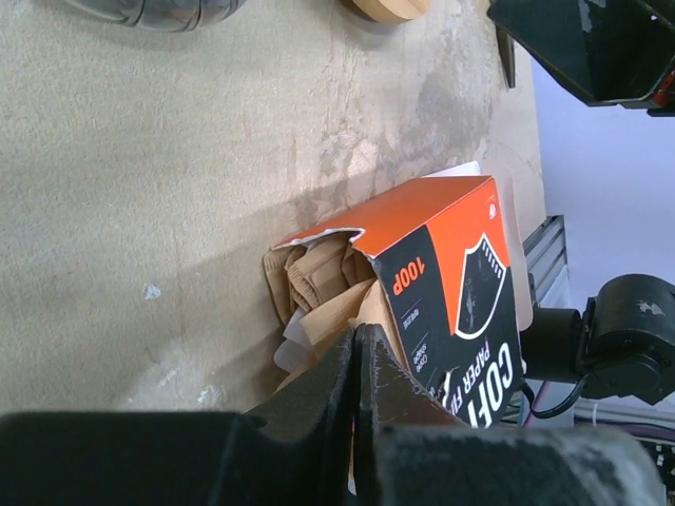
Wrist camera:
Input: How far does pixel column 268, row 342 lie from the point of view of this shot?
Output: Approximately 19.2 centimeters.
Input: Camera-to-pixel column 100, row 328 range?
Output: Approximately 14.2 centimeters.
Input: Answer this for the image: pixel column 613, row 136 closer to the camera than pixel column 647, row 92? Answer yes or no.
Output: No.
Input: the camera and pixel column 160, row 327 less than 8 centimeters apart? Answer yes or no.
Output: No.
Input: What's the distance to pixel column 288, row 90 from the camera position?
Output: Approximately 20.5 centimeters.
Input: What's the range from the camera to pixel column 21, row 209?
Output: Approximately 12.7 centimeters.
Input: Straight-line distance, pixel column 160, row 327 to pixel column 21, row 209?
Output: Approximately 5.2 centimeters.
